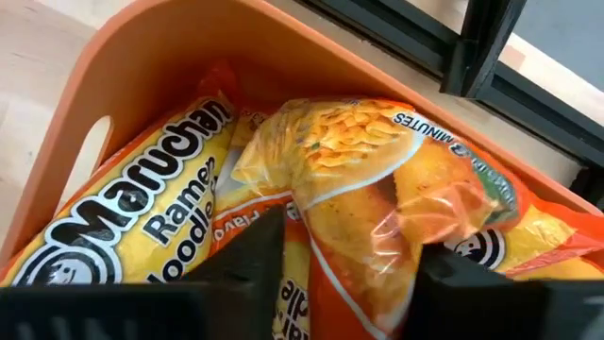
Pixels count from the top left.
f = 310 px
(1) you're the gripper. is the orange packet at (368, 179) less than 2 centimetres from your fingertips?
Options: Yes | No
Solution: No
